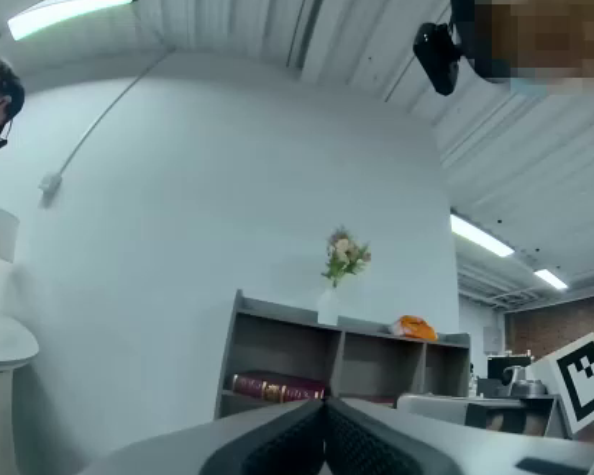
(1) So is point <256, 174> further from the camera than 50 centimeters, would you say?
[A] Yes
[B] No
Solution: [A] Yes
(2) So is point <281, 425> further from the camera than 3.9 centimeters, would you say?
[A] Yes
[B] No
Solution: [A] Yes
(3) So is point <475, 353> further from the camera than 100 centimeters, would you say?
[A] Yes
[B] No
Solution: [A] Yes
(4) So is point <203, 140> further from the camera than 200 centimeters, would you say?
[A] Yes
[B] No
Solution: [B] No
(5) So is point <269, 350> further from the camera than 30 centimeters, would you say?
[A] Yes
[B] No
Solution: [A] Yes
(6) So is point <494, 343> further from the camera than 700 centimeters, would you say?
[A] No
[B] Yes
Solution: [A] No
